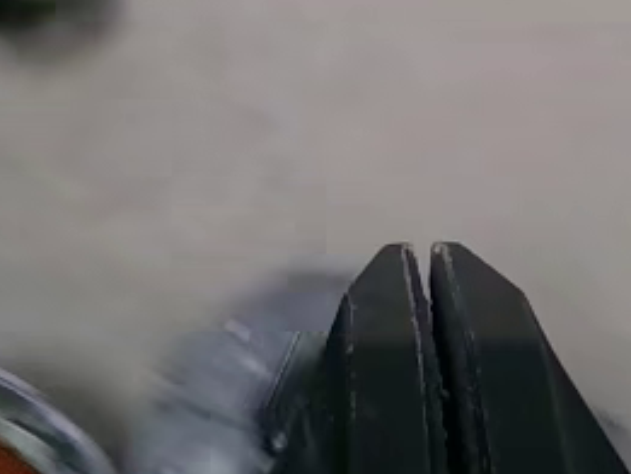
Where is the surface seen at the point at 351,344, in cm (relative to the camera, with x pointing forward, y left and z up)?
(7.9, -0.3, -0.9)

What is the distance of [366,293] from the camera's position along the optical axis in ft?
0.284

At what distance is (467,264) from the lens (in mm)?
90

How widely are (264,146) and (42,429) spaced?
0.299 feet

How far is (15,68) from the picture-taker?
230 mm

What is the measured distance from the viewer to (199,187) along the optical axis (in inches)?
8.47

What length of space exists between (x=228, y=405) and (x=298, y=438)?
0.089m

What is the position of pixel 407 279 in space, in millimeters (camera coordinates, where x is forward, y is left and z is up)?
(90, -9, -4)

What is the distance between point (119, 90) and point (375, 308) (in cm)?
16.0

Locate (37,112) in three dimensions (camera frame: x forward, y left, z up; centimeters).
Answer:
(22.3, 6.6, 3.0)

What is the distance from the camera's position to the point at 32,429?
0.156 m

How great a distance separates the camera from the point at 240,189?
216mm

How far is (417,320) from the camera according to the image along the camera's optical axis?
83 millimetres

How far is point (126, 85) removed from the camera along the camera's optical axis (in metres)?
0.230

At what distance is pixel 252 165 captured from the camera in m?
0.220
